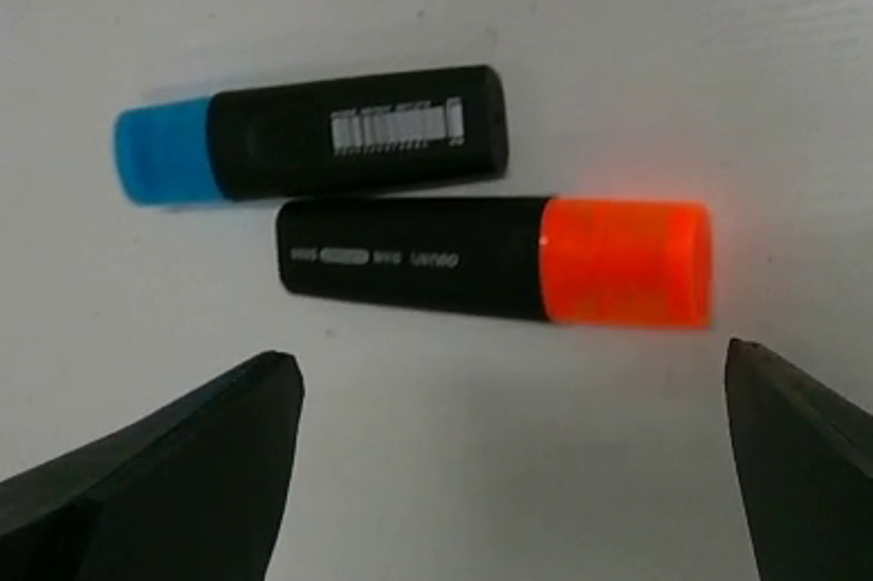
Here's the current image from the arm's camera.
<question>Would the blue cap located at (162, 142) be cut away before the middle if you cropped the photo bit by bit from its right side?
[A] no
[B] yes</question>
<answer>A</answer>
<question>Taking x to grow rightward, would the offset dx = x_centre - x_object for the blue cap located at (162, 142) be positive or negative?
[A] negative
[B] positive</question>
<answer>B</answer>
